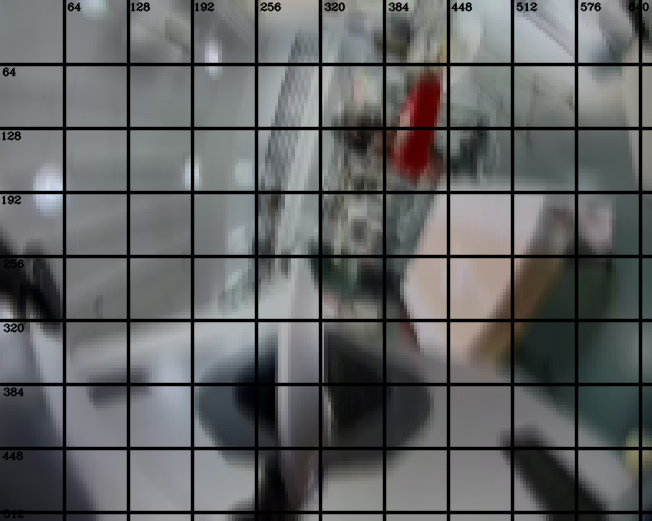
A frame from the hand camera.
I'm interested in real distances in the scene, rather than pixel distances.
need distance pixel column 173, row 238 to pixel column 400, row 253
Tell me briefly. That's roughly 5.09 m.
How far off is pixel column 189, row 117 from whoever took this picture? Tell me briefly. Close to 2.92 m.
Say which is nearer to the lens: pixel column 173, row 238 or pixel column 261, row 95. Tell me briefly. Pixel column 261, row 95 is closer to the camera.
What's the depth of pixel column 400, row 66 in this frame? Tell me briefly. About 2.48 m.
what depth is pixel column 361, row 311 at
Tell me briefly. It's 2.78 m away.
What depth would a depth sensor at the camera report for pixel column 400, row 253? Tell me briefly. Estimated at 2.76 m.
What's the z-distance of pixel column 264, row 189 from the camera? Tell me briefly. Looks like 4.39 m.
